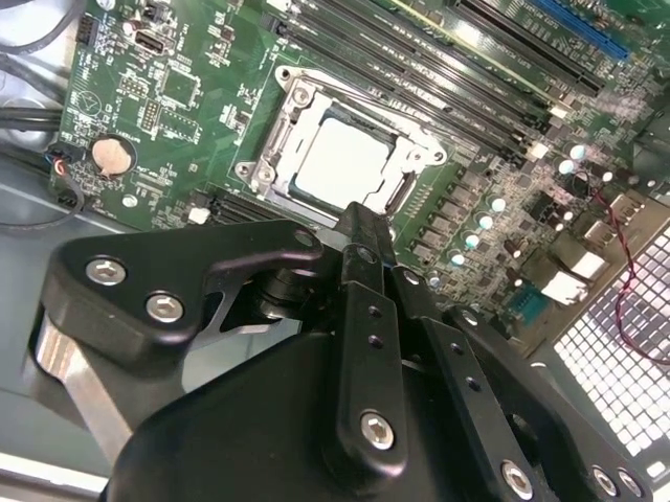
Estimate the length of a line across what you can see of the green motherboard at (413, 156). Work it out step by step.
Actual span ~ 31.8 cm
Edges: (67, 156), (634, 156)
Apparent span = 634 - 67 = 567 px
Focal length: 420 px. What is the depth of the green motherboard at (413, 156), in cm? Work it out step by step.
Depth = focal length * actual span / apparent span = 420 * 31.8 / 567 = 23.6 cm
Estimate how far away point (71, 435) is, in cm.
13.3
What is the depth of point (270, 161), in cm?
22.9
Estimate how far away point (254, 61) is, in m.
0.21
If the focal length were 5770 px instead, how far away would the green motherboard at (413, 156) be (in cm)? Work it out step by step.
Depth = focal length * actual span / apparent span = 5770 * 31.8 / 567 = 323.6 cm
